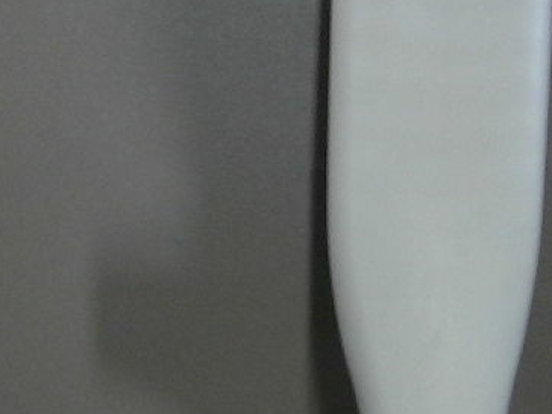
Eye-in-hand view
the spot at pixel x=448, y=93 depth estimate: 12.8 cm.
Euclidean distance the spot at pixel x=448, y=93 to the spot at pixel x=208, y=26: 7.5 cm.
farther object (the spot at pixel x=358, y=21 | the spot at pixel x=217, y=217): The spot at pixel x=217, y=217.
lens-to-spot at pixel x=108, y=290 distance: 18.5 cm.
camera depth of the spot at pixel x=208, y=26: 17.8 cm.
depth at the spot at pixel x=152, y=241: 18.3 cm.
